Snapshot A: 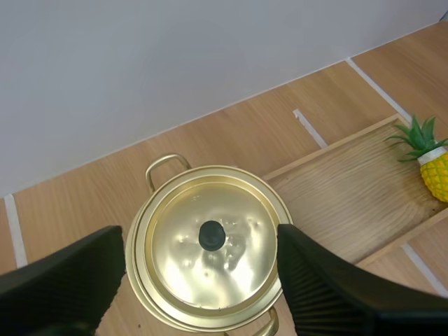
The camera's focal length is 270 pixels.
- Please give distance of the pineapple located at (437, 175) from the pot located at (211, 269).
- 12.6in
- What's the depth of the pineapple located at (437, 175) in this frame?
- 14.0in
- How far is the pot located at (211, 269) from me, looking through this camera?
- 10.6in
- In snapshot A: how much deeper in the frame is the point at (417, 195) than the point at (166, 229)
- 3.7in
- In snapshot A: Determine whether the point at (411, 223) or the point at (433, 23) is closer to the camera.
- The point at (411, 223)
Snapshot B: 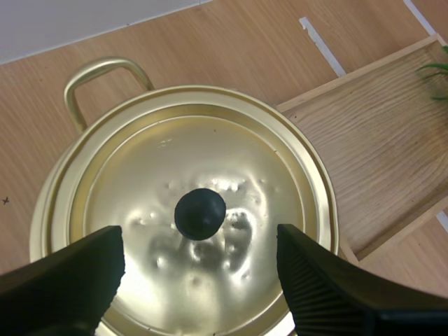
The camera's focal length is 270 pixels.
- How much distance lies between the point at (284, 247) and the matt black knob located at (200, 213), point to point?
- 1.9in
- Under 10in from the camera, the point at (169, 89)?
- Yes
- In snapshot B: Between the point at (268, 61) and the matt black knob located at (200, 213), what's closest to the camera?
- The matt black knob located at (200, 213)
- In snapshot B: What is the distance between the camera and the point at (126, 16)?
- 10.7in
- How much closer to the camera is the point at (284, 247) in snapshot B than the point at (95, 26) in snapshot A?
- 5.5in
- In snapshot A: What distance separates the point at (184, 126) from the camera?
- 17.5in
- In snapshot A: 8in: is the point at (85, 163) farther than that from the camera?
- Yes
